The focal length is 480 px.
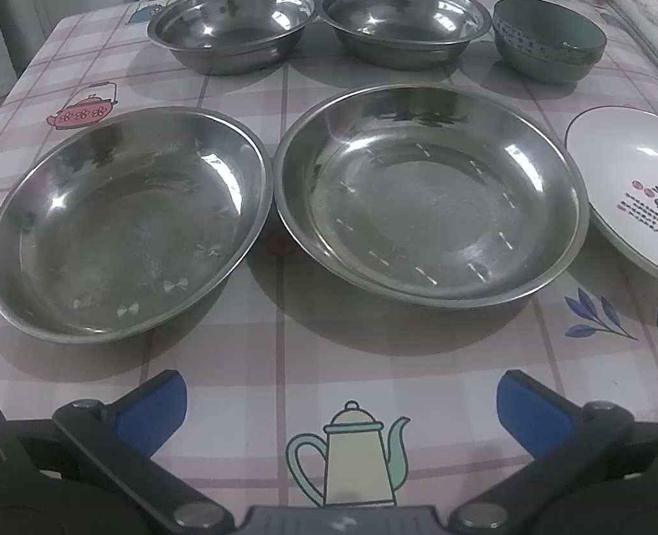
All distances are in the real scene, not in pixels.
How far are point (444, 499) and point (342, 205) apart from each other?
0.186 meters

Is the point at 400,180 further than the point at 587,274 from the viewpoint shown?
Yes

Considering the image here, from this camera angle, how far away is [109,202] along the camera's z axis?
0.311 metres

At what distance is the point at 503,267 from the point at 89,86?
425mm

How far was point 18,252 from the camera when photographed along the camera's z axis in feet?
0.888

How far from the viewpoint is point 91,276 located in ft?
0.912

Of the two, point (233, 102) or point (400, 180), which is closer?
point (400, 180)

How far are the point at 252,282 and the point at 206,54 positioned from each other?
0.230m

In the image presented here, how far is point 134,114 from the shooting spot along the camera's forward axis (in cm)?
32.1

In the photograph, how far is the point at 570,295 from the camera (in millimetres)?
267

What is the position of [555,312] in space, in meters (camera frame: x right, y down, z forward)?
(0.133, 0.027, 0.261)

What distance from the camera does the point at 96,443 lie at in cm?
7.8

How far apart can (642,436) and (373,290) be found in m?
0.163

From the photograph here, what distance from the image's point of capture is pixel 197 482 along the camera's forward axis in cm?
20.8

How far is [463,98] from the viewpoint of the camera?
1.098 feet

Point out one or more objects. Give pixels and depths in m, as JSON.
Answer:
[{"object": "counter", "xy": [235, 358], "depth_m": 0.249}]

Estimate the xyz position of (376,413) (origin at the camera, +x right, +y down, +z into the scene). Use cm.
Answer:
(2.3, 7.2, 22.9)

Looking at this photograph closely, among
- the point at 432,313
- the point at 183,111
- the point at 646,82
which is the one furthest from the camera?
the point at 646,82
